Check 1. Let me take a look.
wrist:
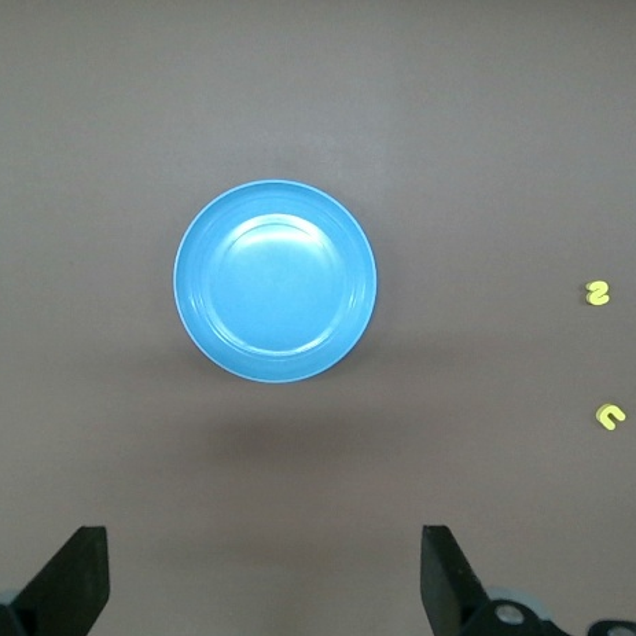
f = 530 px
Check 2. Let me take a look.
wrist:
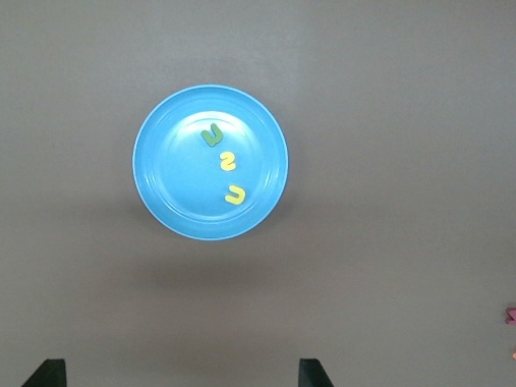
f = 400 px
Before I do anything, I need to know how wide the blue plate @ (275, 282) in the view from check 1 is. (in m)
It's about 0.198 m across.
